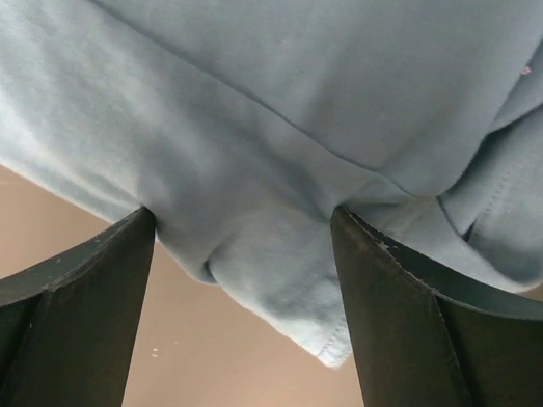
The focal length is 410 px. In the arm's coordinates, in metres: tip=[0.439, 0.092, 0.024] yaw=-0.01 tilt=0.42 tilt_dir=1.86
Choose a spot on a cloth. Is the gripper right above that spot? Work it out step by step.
Cloth: at (264, 65)
Spot straight below the gripper: (243, 217)
Offset right in the picture ≈ 0.006 m
Offset up in the picture ≈ 0.057 m
Picture right, in the arm's axes = (cos(yaw), sin(yaw)) = (cos(-0.01), sin(-0.01)) = (1.000, -0.010)
Picture up, in the arm's axes = (-sin(yaw), cos(yaw)) = (0.010, 1.000)
Move = offset right × picture right + offset up × picture up = 0.006 × (1.000, -0.010) + 0.057 × (0.010, 1.000) = (0.007, 0.057) m
Goal = tip + move = (0.439, 0.092) + (0.007, 0.057) = (0.446, 0.149) m
Length of the move = √(0.007² + 0.057²) = 0.057 m
Lined up (within 0.02 m)? 0.057 ≥ 0.02, so no
